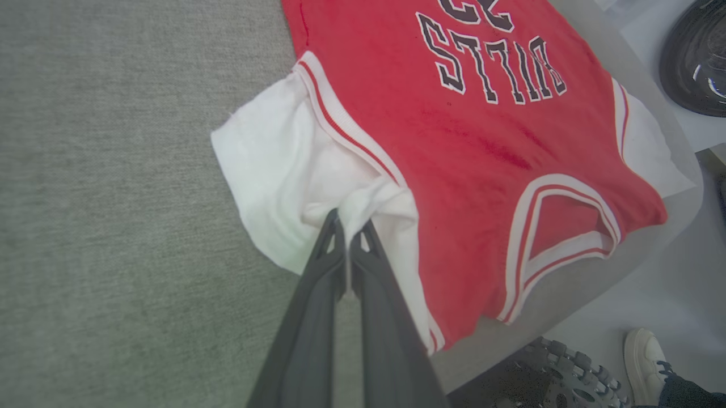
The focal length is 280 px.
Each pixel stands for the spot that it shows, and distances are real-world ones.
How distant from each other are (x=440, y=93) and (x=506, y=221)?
0.315ft

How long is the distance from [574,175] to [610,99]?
0.132 metres

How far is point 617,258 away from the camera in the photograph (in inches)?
9.23

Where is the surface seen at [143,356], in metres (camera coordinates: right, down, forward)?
(-0.082, 0.061, 0.100)

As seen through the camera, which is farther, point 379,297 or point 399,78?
point 399,78

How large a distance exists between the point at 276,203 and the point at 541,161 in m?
0.200

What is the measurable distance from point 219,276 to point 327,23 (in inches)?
6.12

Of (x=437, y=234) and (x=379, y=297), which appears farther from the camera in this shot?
(x=437, y=234)

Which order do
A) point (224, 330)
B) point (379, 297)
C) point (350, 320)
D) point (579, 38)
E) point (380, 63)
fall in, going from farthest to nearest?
point (579, 38), point (380, 63), point (350, 320), point (224, 330), point (379, 297)

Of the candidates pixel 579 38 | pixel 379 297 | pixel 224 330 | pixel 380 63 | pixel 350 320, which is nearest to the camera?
pixel 379 297

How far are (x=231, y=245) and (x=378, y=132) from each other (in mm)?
98

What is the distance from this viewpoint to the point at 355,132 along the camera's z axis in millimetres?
152

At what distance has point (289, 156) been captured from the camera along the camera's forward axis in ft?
0.429

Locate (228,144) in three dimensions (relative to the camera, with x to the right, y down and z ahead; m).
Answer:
(-0.062, -0.024, 0.129)

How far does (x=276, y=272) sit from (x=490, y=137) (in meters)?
0.166

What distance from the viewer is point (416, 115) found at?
0.176 m

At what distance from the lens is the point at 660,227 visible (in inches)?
10.79

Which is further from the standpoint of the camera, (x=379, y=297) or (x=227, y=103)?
(x=227, y=103)

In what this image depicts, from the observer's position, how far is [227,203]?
124mm

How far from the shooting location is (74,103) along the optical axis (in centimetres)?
11.0

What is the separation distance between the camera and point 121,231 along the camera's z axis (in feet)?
0.348

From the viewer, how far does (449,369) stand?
0.501 feet

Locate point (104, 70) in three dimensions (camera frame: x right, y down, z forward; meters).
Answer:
(-0.114, -0.056, 0.118)
